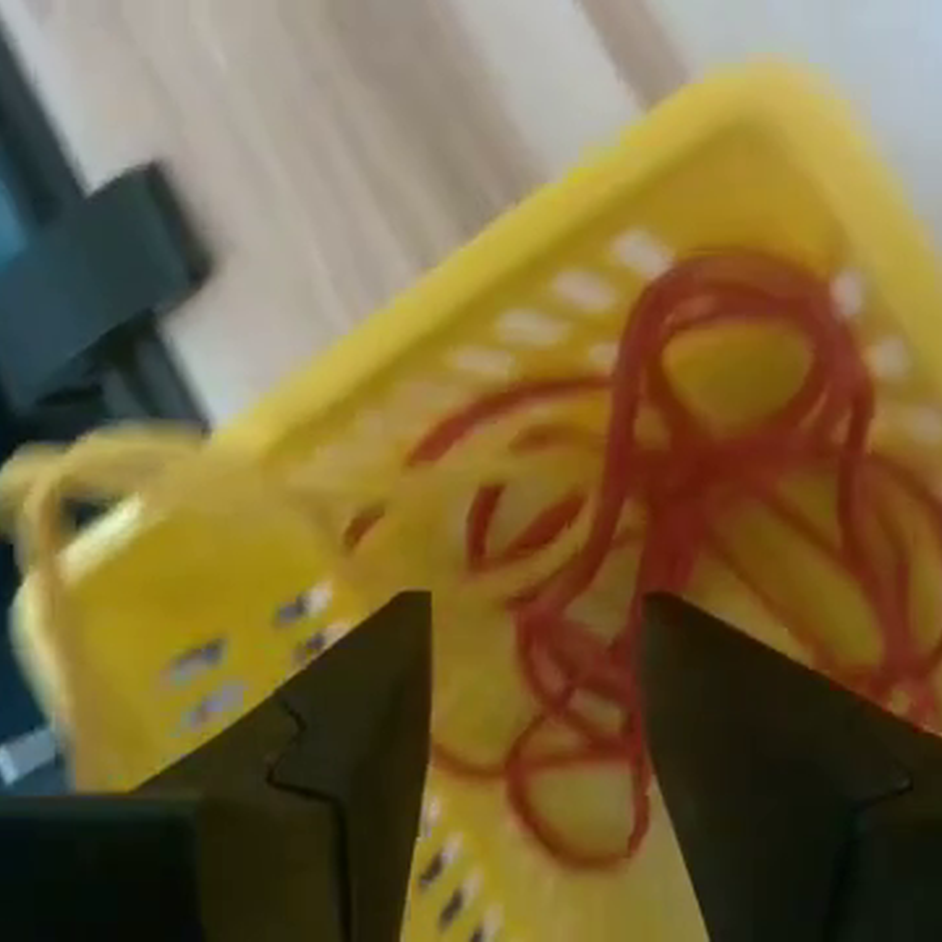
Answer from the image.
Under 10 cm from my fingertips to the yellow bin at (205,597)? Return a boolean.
True

